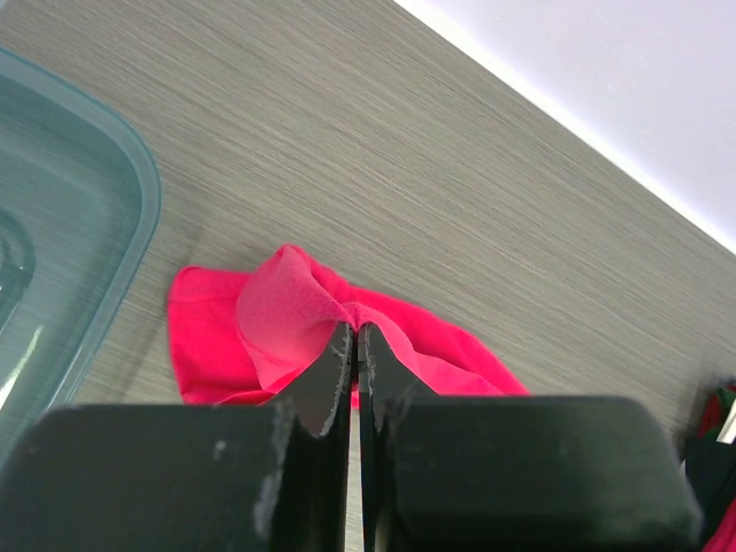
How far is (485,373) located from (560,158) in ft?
1.00

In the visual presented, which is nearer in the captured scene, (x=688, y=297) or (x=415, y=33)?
(x=415, y=33)

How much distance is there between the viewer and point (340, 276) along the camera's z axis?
448mm

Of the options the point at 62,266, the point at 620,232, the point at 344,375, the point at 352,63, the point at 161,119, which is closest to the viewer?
the point at 344,375

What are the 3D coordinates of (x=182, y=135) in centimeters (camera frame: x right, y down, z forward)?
(-17.1, -13.1, 41.1)

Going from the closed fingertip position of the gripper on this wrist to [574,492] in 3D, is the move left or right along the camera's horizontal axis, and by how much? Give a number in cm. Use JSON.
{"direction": "right", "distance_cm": 1.7}

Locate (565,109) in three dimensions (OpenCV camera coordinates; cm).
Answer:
(25.5, -21.9, 58.3)

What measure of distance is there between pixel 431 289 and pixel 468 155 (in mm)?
169

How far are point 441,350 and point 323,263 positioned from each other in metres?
0.15

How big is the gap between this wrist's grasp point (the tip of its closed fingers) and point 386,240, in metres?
0.33

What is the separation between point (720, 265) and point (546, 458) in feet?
2.71

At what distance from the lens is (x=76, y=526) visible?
29 mm

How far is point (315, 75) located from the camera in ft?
1.54

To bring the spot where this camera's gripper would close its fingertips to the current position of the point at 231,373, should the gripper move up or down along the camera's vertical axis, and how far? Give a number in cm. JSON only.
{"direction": "down", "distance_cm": 6.2}

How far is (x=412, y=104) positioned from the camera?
509 mm

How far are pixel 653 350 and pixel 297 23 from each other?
0.59m

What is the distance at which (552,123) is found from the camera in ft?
1.93

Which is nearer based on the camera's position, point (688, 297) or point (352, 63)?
point (352, 63)

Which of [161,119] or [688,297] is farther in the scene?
[688,297]

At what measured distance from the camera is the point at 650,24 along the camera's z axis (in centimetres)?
44.8

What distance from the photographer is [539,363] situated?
1.714 ft

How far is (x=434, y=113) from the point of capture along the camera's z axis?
518mm

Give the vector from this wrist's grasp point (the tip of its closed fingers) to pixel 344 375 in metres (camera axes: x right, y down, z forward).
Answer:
(-0.002, 0.003, -0.049)

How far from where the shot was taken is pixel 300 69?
1.524 feet

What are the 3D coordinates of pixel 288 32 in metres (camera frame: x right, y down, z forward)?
(-0.084, -0.255, 0.465)

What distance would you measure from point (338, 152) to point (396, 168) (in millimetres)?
66

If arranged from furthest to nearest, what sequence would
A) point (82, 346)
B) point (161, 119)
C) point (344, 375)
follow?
point (161, 119) → point (82, 346) → point (344, 375)
